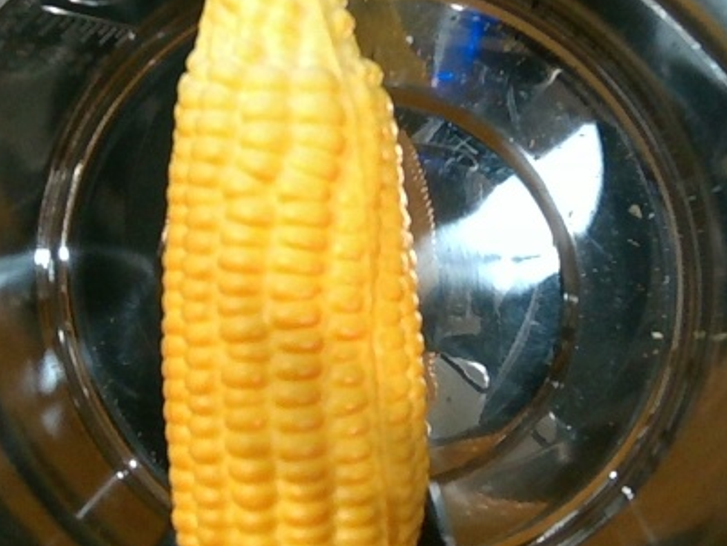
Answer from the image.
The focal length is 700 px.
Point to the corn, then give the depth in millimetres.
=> [292, 345], 102 mm
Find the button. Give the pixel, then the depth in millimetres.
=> Can't see any button
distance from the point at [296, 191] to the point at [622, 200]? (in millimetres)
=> Approx. 131 mm
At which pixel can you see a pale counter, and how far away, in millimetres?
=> Can't see any pale counter
